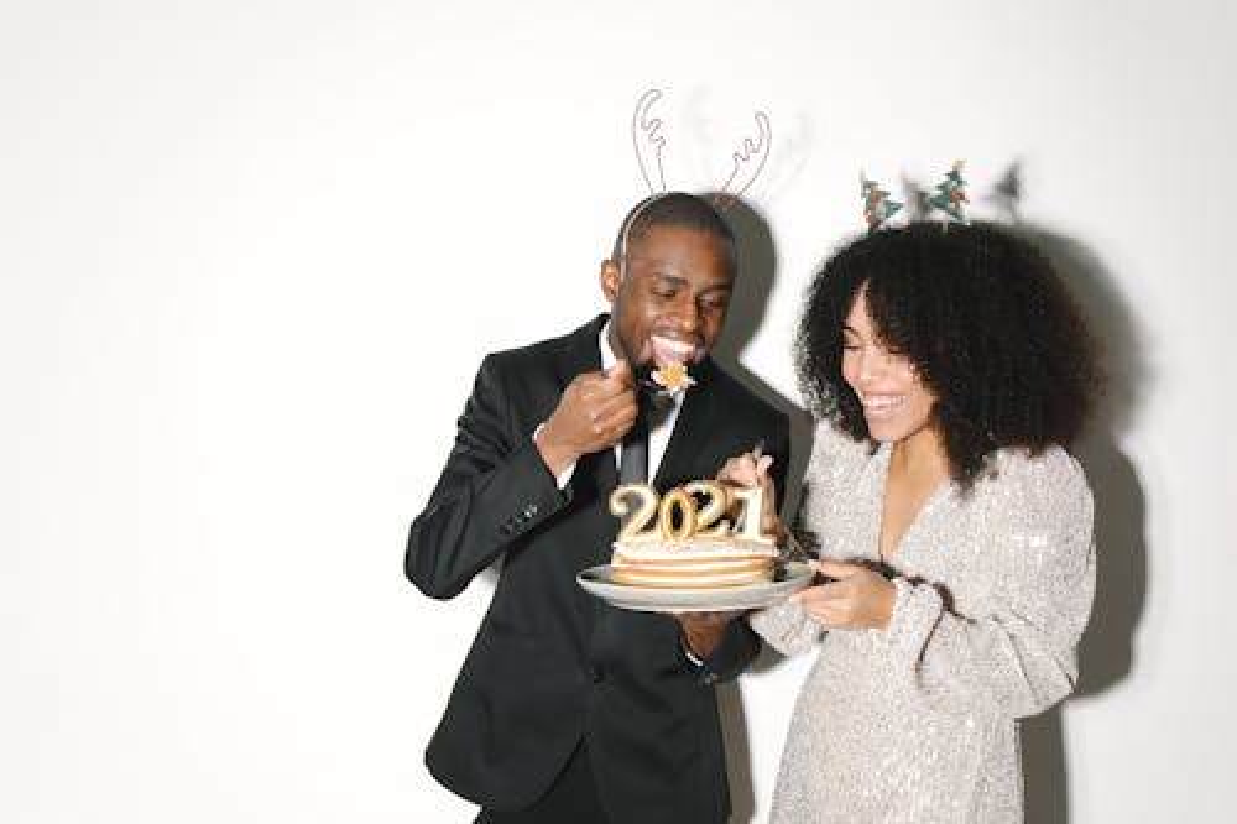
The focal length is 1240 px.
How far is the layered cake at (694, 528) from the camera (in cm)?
207.4
